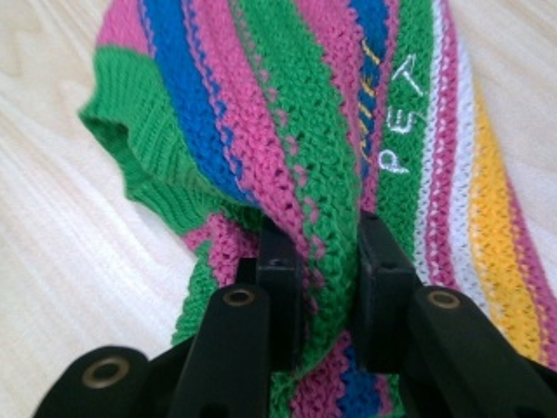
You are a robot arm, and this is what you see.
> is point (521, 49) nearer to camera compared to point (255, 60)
No
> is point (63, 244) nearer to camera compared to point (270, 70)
No
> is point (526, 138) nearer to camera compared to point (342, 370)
No
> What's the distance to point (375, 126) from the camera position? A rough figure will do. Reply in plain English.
From where the picture was taken, point (375, 126) is about 5 inches away.
